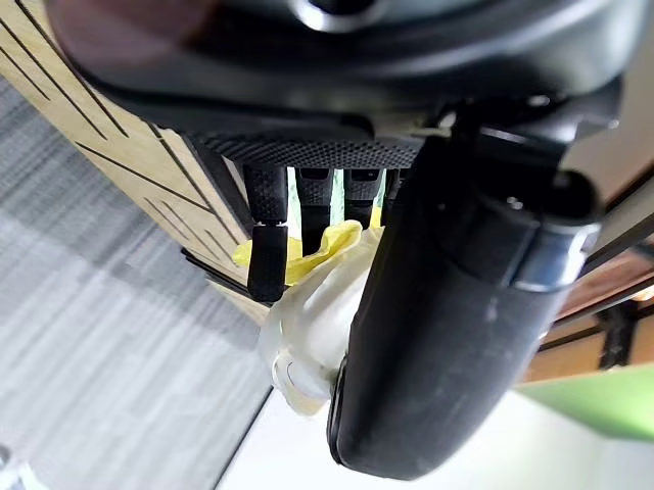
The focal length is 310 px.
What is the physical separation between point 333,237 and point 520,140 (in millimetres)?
108

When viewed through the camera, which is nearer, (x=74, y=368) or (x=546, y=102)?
(x=546, y=102)

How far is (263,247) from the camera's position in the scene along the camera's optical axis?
0.145m

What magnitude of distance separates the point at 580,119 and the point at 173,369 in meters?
1.584

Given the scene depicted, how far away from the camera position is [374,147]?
7.5 centimetres

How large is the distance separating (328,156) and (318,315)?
70 mm

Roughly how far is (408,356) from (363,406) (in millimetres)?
23

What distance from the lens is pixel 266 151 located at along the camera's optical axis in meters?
0.087

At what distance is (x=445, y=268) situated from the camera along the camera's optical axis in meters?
0.052

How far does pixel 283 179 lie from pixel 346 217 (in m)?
0.051

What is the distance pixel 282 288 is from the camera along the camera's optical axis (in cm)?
14.7

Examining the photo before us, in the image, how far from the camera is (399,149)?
0.075m

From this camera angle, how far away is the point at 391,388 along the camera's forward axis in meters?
0.068

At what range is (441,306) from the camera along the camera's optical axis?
55mm

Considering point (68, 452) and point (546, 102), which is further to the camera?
point (68, 452)

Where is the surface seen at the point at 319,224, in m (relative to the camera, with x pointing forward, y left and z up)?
(0.161, 0.012, 0.018)

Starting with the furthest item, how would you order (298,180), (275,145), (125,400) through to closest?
(125,400)
(298,180)
(275,145)

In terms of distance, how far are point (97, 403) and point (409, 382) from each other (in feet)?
4.512

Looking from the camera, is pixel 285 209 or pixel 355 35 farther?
pixel 285 209

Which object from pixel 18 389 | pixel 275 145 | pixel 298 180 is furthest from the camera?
pixel 18 389

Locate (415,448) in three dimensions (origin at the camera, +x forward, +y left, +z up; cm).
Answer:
(7.7, -1.8, -4.7)

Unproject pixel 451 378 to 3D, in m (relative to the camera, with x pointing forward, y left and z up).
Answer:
(0.062, -0.022, -0.024)

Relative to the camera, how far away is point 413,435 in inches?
2.92
